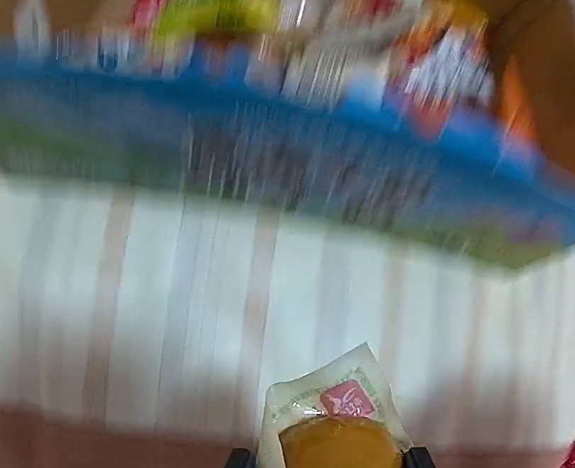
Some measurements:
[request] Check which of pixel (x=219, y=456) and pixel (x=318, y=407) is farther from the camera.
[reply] pixel (x=219, y=456)
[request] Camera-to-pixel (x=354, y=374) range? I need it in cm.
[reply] 12.0 cm
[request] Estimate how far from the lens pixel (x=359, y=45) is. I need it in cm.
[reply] 27.5 cm
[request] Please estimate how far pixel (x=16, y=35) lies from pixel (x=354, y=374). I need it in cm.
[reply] 23.6 cm
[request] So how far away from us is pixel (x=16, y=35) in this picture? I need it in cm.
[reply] 18.7 cm
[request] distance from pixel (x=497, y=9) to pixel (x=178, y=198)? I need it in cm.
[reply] 31.3 cm
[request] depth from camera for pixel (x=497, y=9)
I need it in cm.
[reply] 32.4 cm
